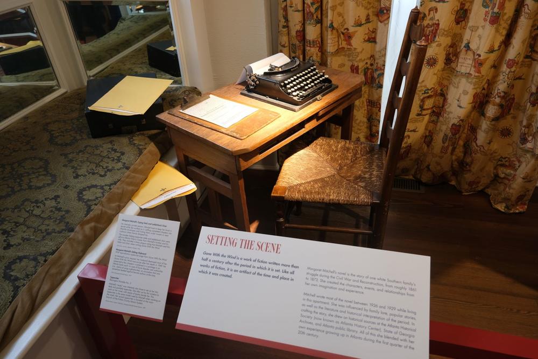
Query: Measure the yellow envelope at (132, 96) for me, longest side.
a) 0.30 metres b) 0.13 metres c) 0.45 metres d) 0.20 metres
Result: a
Query: Please estimate how far the yellow envelope at (132, 96) lies from the wooden desk top at (273, 127).
a) 2.06 metres b) 1.07 metres c) 3.95 metres d) 0.56 metres
Result: d
Query: How far away does the black manual typewriter sit from the point where this was shot?
a) 1.86 metres b) 1.06 metres c) 0.60 metres
Result: a
Query: Length of the black manual typewriter?
a) 0.22 metres b) 0.33 metres
Result: b
Query: Report the depth value at the yellow envelope at (132, 96).
a) 2.73 metres b) 3.85 metres c) 1.94 metres
Result: c
